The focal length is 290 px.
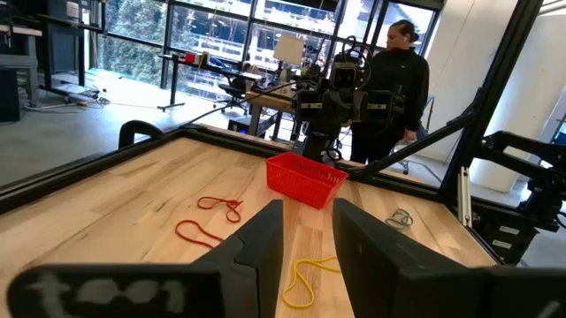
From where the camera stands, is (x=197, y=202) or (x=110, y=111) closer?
(x=197, y=202)

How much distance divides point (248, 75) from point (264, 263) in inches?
123.31

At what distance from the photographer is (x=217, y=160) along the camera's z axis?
0.681 m

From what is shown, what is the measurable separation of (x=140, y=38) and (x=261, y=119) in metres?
3.038

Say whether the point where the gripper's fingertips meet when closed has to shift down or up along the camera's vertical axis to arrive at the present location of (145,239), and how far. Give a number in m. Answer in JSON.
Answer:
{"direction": "down", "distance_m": 0.081}

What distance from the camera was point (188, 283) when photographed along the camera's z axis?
0.117 ft

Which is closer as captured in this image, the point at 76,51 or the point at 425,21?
the point at 425,21

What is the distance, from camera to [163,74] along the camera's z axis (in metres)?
4.071

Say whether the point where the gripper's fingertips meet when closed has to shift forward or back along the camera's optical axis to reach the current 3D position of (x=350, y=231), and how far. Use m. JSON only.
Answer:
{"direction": "back", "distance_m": 0.024}

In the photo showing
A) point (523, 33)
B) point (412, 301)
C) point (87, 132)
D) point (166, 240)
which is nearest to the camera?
point (412, 301)

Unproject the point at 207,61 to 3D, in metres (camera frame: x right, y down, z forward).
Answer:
(-0.914, -1.191, 3.371)

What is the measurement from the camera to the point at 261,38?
3.697 m

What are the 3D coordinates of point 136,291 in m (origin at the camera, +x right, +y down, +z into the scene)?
(-0.019, 0.016, 0.036)

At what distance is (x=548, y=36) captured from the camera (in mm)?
3014

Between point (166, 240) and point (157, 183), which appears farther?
point (157, 183)

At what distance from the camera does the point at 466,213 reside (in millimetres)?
651

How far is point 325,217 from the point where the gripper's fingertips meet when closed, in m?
0.433

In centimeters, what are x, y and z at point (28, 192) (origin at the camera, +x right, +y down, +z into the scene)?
(-34.6, 4.0, 38.3)

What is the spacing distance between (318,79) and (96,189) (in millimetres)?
457

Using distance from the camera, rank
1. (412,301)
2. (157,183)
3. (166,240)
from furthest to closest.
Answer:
1. (157,183)
2. (166,240)
3. (412,301)

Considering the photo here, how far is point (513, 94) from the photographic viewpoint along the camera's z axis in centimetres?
325.0

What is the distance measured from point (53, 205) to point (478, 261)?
675 mm

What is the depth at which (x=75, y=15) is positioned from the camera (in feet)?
12.061

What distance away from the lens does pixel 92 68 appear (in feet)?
13.972

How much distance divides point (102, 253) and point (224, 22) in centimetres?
393.9

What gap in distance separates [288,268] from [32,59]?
3.933 meters

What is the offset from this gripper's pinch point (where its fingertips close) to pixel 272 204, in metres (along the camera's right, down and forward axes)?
(-0.014, -0.004, -0.009)
